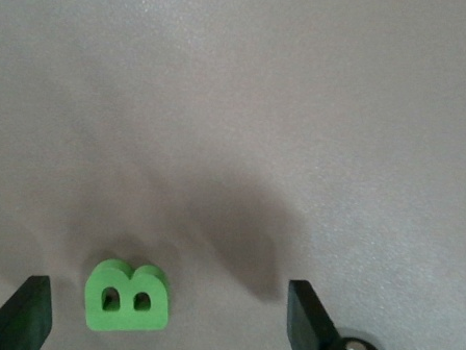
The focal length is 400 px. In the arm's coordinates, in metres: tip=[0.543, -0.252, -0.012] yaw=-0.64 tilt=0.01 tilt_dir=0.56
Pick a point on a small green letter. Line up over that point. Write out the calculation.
Small green letter: at (126, 298)
Spot straight below the gripper: (170, 298)
Gap right in the image: about -0.016 m
Gap up in the image: about 0.007 m
Image right, in the arm's axes = (cos(yaw), sin(yaw)) = (cos(-0.64), sin(-0.64)) = (0.802, -0.597)
Image up, in the arm's axes = (-sin(yaw), cos(yaw)) = (0.597, 0.802)
Move = gap right * image right + gap up * image up = -0.016 * (0.802, -0.597) + 0.007 * (0.597, 0.802) = (-0.009, 0.015) m
Target = tip + move = (0.543, -0.252) + (-0.009, 0.015) = (0.534, -0.237) m
Distance to move = sqrt((-0.009)^2 + 0.015^2) = 0.017 m
Lined up to begin with (within 0.02 m)? 0.017 < 0.02, so yes
